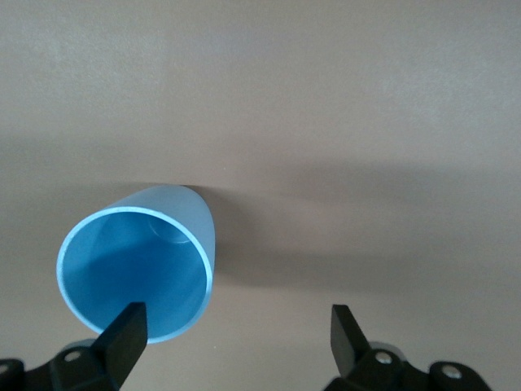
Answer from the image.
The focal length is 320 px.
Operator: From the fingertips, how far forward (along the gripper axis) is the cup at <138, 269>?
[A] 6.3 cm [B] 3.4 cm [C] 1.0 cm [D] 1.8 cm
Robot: A
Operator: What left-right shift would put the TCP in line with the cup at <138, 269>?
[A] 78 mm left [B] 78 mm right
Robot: A
